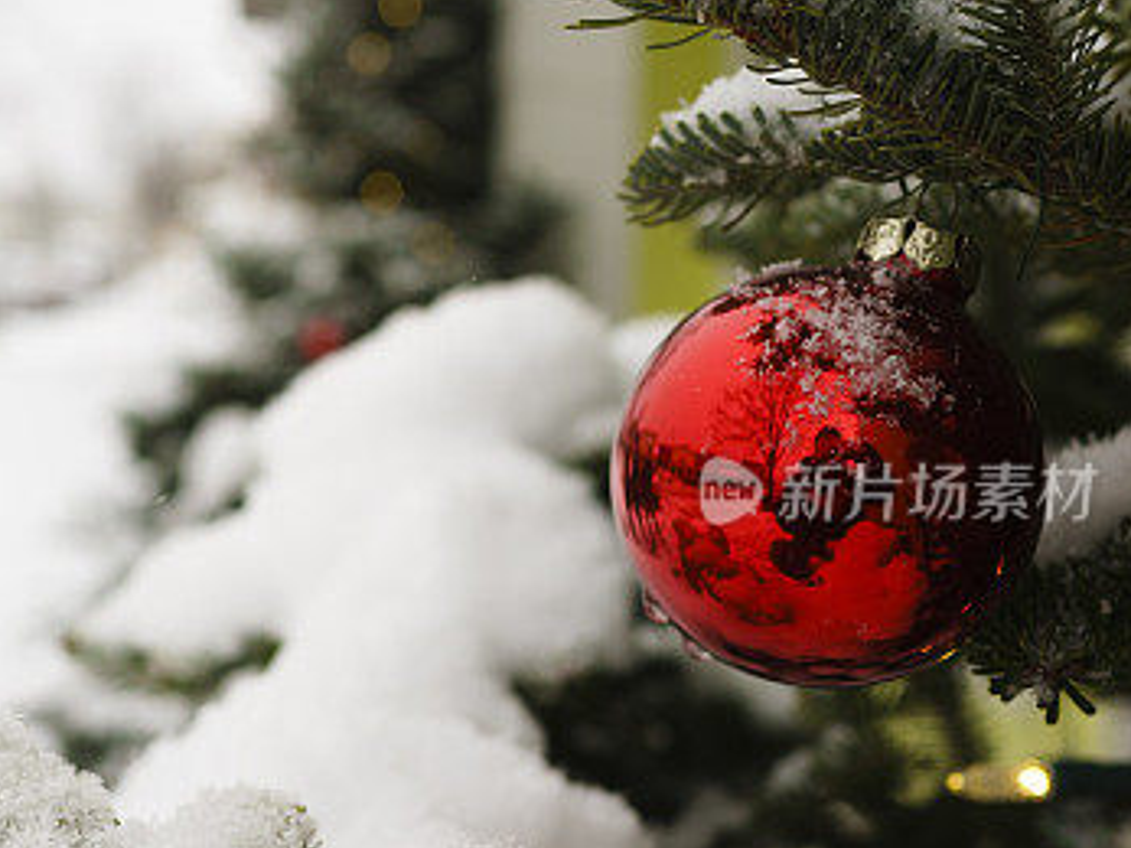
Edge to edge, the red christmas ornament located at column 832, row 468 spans 3.0 in.
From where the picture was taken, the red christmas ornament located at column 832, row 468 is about 10.8 in away.
